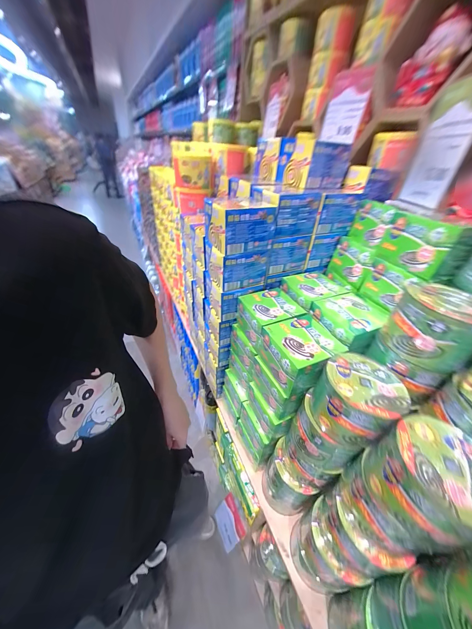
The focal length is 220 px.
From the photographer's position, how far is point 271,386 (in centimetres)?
51.6

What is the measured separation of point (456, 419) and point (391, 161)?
85.9 centimetres

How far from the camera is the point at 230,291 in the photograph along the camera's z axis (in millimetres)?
598

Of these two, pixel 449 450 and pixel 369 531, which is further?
pixel 369 531

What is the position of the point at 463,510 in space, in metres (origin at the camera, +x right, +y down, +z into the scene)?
(0.263, 0.227, 0.253)

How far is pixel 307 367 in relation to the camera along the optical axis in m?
0.43

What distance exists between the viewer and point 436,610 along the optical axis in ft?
1.01

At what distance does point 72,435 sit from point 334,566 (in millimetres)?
553

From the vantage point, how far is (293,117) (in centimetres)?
107.8

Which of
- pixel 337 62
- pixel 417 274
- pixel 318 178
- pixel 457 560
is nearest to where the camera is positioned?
pixel 457 560

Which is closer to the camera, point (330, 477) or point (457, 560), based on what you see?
point (457, 560)

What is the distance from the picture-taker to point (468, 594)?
257 mm

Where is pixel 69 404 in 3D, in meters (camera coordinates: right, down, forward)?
(-0.150, 0.081, 0.197)

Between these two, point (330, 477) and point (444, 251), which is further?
point (330, 477)

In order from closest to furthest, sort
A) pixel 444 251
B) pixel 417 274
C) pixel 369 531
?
1. pixel 369 531
2. pixel 444 251
3. pixel 417 274

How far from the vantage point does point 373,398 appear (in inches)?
14.49

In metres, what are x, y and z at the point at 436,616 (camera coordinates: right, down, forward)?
(0.278, 0.420, 0.304)

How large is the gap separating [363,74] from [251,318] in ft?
3.18

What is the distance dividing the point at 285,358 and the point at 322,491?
13.14 inches

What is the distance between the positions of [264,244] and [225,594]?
1.50 m

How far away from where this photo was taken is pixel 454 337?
0.34 m

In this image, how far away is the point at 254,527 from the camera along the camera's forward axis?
808 mm

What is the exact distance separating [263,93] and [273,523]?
231.6cm
